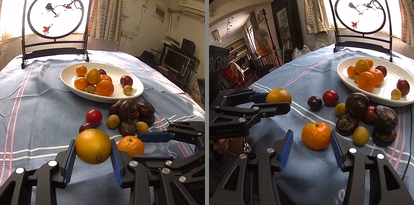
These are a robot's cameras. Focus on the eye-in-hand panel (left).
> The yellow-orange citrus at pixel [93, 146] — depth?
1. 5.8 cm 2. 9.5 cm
2.
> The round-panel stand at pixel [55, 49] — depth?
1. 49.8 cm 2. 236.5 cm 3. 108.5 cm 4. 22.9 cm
1.
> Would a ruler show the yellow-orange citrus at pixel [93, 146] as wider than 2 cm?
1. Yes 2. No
1.
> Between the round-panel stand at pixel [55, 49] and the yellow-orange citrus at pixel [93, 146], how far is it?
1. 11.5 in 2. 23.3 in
2.
